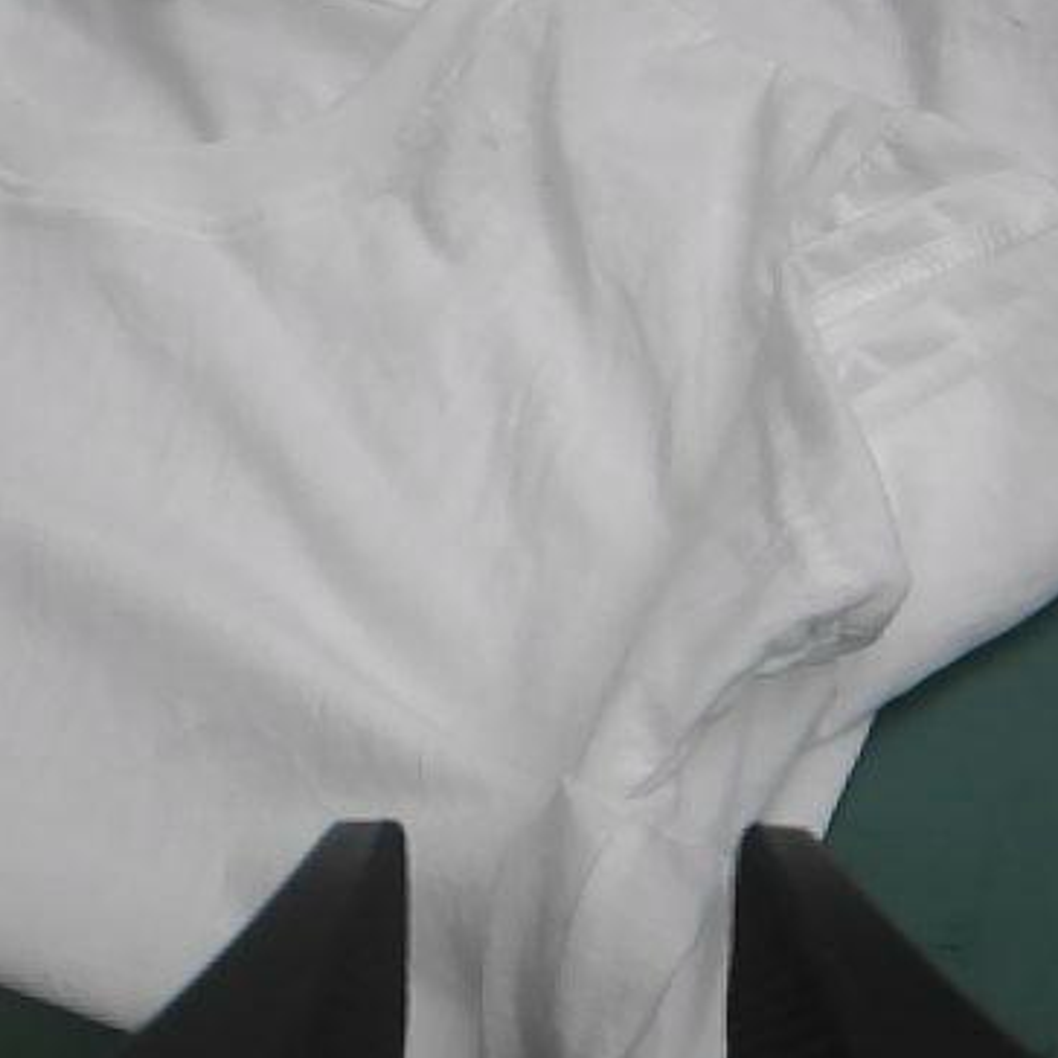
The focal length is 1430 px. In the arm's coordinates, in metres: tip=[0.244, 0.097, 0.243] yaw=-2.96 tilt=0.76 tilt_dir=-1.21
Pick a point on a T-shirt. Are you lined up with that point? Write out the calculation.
T-shirt: at (242, 385)
Going straight down, the gripper lands at: (688, 1036)
Gap right in the picture ≈ -0.099 m
Gap up in the picture ≈ 0.141 m
Picture right, in the arm's axes = (cos(yaw), sin(yaw)) = (cos(-2.96), sin(-2.96)) = (-0.984, -0.181)
Picture up, in the arm's axes = (-sin(yaw), cos(yaw)) = (0.181, -0.984)
Move = gap right * picture right + gap up * picture up = -0.099 * (-0.984, -0.181) + 0.141 * (0.181, -0.984) = (0.123, -0.121) m
Goal = tip + move = (0.244, 0.097) + (0.123, -0.121) = (0.367, -0.024) m
Distance to move = sqrt(0.123^2 + (-0.121)^2) = 0.173 m
Lined up (within 0.02 m)? 0.173 >= 0.02, so no
